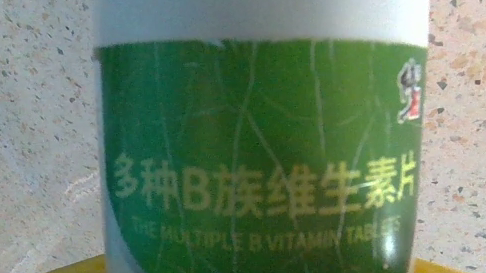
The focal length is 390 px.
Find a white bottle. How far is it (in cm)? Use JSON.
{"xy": [260, 136], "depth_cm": 4.6}
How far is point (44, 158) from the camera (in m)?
0.218
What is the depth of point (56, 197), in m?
0.244
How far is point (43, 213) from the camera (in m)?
0.266
